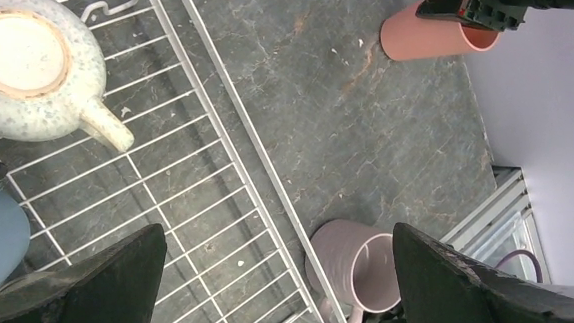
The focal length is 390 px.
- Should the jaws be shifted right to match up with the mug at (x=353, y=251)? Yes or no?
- Yes
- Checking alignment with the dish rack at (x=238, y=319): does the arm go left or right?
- Left
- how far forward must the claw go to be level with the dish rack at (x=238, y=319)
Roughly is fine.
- 3 in
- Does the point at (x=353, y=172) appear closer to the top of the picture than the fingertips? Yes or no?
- Yes
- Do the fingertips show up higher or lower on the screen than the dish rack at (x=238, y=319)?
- Higher
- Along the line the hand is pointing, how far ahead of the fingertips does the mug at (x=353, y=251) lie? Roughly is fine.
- 5 in
